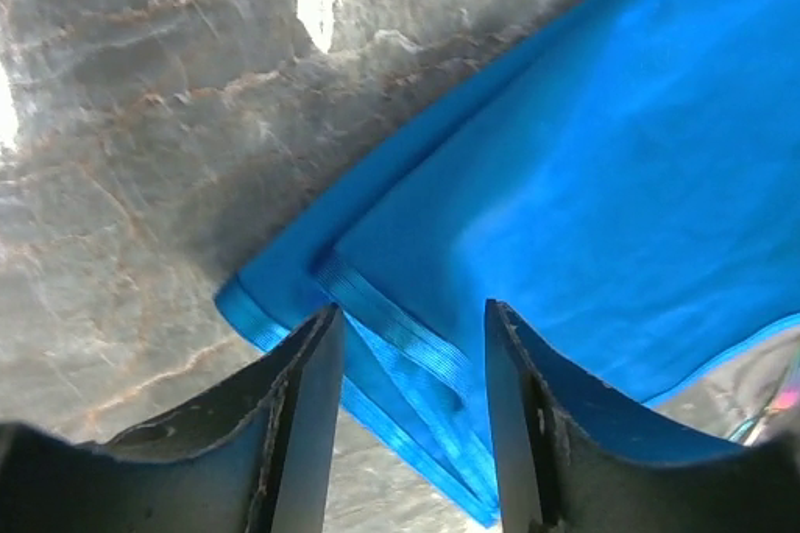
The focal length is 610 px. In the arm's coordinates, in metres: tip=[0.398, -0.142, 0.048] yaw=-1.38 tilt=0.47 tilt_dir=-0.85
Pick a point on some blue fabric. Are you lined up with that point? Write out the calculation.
Blue fabric: pixel (657, 178)
Where the gripper would land: (384, 270)
Error right in the image ≈ 0.109 m
Error up in the image ≈ -0.009 m (measured in the arm's xy plane; from this camera angle, the point appears above the landing spot)
Image right, in the arm's axes = (cos(yaw), sin(yaw)) = (cos(-1.38), sin(-1.38)) = (0.190, -0.982)
Image up, in the arm's axes = (-sin(yaw), cos(yaw)) = (0.982, 0.190)
Move = error right × image right + error up × image up = 0.109 × (0.190, -0.982) + (-0.009) × (0.982, 0.190) = (0.012, -0.109) m
New position = tip + move = (0.398, -0.142) + (0.012, -0.109) = (0.410, -0.251) m
Distance to move = √(0.012² + (-0.109)²) = 0.110 m
Lined up (within 0.02 m)? 0.110 ≥ 0.02, so no
